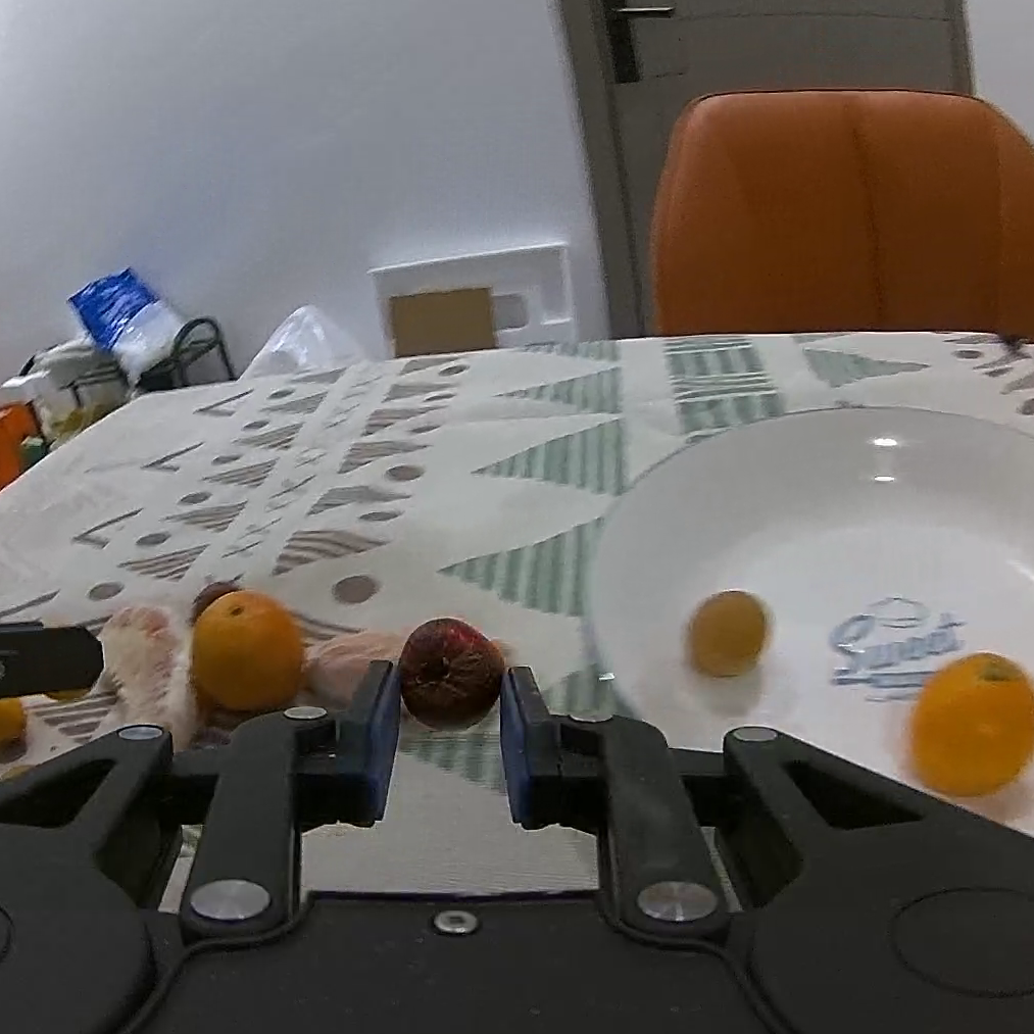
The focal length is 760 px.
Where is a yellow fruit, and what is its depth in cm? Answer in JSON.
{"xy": [975, 720], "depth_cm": 15.1}
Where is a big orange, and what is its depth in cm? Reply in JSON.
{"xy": [243, 642], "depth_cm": 24.6}
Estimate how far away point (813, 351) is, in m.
0.427
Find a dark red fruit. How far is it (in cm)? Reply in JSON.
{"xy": [447, 660], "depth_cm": 12.8}
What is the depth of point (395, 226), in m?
1.700
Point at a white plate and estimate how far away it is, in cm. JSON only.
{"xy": [901, 540], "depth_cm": 25.2}
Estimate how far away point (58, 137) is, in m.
1.740
